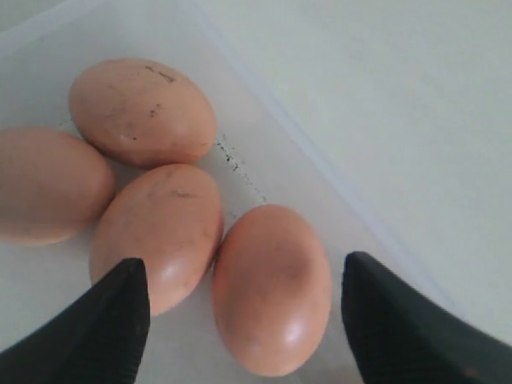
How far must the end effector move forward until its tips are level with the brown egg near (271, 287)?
1.4 centimeters
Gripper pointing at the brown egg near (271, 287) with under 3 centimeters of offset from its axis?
yes
